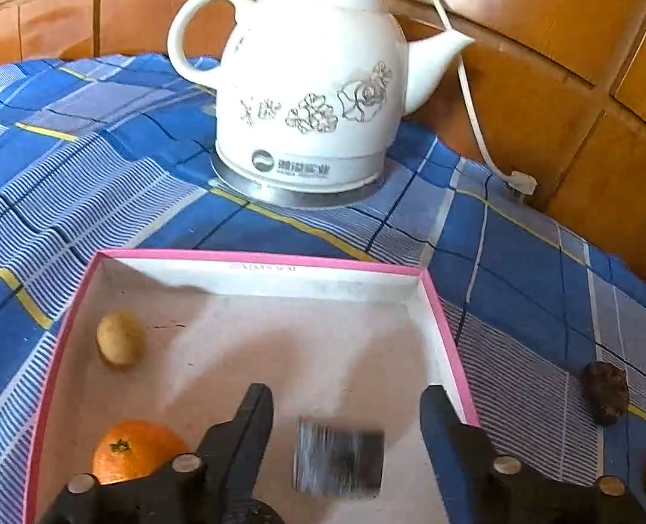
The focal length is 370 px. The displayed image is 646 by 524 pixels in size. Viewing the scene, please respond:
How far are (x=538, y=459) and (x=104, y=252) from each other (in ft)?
0.879

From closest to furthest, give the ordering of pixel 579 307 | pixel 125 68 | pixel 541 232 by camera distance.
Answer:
1. pixel 579 307
2. pixel 541 232
3. pixel 125 68

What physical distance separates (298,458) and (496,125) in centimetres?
38.6

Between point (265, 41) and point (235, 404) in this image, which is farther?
point (265, 41)

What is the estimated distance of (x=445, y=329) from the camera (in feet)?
0.584

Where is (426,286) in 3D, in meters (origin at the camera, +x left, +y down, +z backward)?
(-0.056, 0.013, -0.196)

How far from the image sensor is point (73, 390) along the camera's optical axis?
13.4 cm

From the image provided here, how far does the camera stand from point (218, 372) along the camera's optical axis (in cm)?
16.9

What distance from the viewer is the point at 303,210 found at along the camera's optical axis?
27.3 centimetres

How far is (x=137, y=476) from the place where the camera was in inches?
3.89

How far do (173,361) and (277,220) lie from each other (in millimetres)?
127

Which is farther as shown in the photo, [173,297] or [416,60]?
[416,60]

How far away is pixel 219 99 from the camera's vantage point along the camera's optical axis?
0.256 metres

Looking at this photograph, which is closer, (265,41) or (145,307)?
(145,307)

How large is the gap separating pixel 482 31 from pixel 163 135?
0.336 metres

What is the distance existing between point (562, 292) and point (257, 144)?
279mm

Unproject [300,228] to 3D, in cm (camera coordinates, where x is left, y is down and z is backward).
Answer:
(1.6, -2.4, -25.6)

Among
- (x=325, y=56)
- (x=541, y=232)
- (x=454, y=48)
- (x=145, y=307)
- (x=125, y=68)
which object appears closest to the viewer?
(x=145, y=307)

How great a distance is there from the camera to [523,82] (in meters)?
0.320

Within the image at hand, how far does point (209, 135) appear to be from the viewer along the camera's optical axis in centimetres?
32.5

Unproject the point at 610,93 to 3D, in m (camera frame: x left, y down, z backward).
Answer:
(-0.303, -0.194, -0.276)

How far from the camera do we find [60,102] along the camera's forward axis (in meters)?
0.367

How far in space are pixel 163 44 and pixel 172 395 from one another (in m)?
0.545
